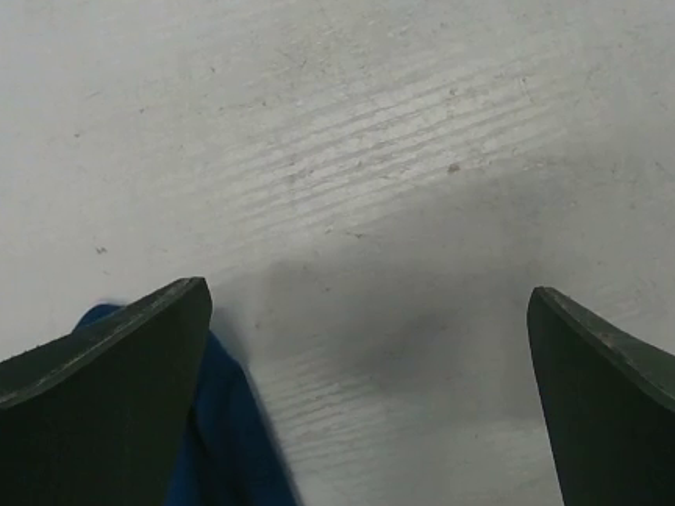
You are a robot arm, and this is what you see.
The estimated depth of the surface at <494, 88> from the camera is 6.7 in.
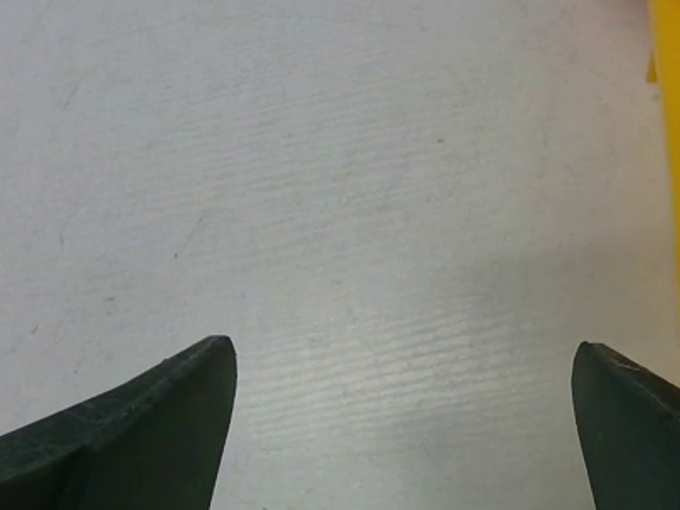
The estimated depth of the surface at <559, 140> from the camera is 9.5 in.
